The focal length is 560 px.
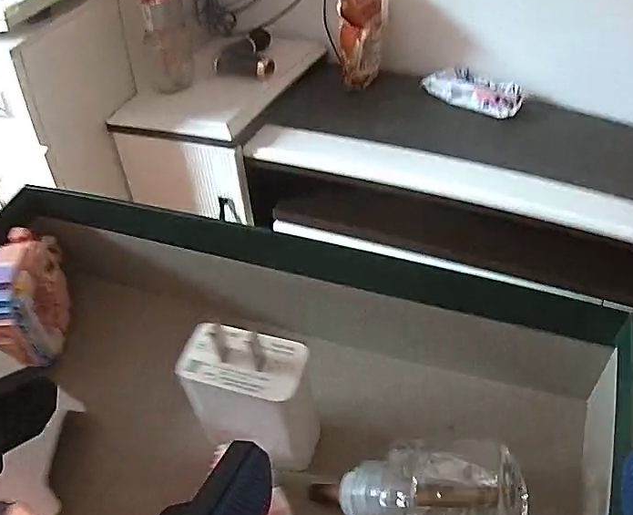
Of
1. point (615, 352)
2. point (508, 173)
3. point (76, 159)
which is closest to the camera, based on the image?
point (615, 352)

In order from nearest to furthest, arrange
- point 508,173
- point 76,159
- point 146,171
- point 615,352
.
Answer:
point 615,352, point 508,173, point 76,159, point 146,171

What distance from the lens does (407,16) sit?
105.8 cm

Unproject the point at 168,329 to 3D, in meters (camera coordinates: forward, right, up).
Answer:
(0.251, -0.069, -0.031)

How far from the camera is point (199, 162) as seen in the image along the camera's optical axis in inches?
39.13

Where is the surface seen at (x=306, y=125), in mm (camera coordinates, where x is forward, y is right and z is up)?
(994, -23, 236)

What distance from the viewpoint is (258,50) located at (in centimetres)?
112.7

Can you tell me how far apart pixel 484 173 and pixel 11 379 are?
2.706ft

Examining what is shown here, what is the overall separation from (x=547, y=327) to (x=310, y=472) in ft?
0.336

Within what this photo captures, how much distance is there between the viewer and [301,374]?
0.562ft

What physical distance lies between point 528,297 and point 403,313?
4.9 centimetres

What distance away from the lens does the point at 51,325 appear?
0.235 meters

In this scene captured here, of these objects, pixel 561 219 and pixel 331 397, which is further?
pixel 561 219

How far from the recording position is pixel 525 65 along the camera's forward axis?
40.01 inches

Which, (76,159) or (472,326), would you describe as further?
(76,159)

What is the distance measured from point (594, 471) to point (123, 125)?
1013 mm

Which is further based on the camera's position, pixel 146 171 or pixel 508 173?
pixel 146 171

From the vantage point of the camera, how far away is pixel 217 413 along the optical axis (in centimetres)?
18.3

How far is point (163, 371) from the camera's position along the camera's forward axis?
9.27 inches

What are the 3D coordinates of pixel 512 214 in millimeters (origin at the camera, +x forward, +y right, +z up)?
(803, 290, 67)

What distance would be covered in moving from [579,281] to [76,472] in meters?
0.802

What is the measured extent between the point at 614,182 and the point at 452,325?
77.2cm

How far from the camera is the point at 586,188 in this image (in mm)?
818
